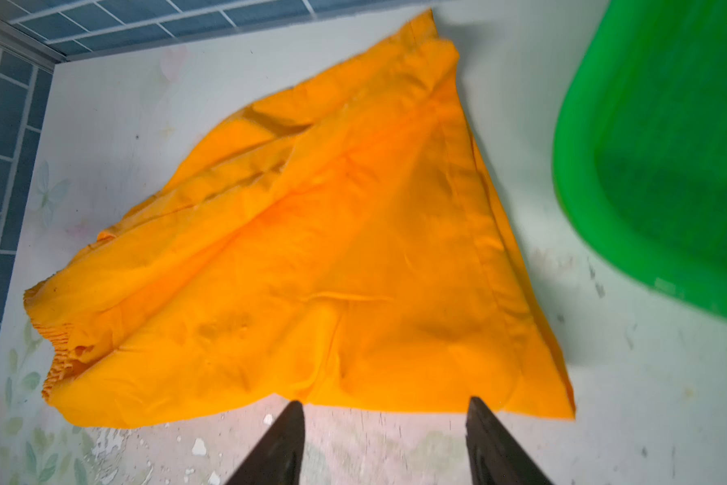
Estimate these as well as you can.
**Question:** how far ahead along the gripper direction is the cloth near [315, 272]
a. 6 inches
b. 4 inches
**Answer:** a

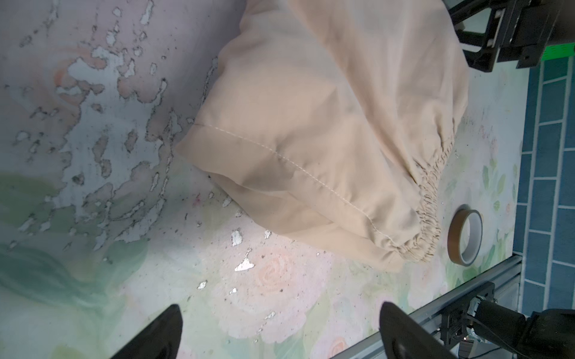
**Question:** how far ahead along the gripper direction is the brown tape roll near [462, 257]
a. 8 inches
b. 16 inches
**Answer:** a

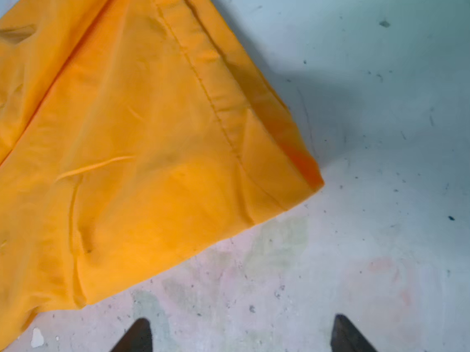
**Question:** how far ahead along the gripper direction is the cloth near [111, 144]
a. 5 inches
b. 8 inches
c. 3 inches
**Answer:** a

